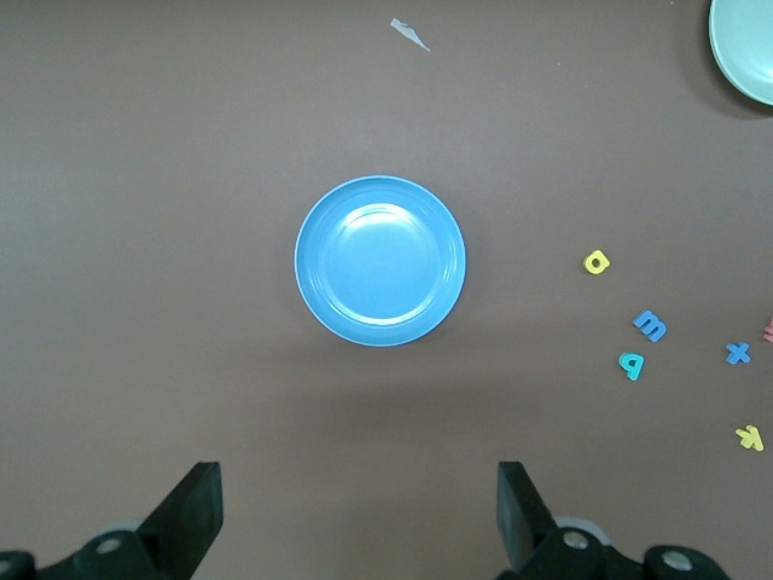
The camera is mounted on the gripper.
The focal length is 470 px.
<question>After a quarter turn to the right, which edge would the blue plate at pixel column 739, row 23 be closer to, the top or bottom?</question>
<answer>Bottom.</answer>
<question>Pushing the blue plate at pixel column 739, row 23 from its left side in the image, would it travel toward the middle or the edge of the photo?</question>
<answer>The edge.</answer>
